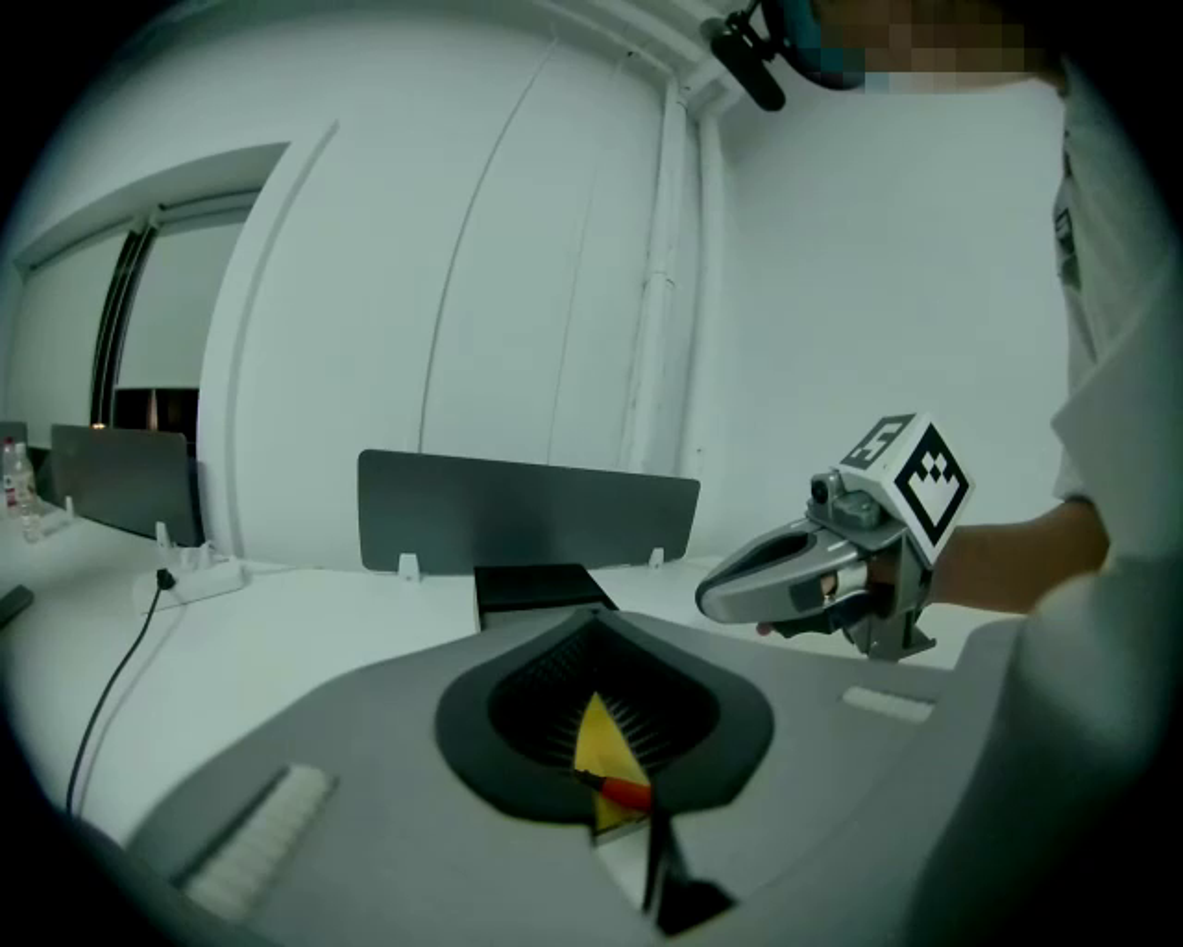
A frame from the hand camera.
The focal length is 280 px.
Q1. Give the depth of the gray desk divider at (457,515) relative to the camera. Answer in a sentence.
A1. The depth is 50.6 cm.

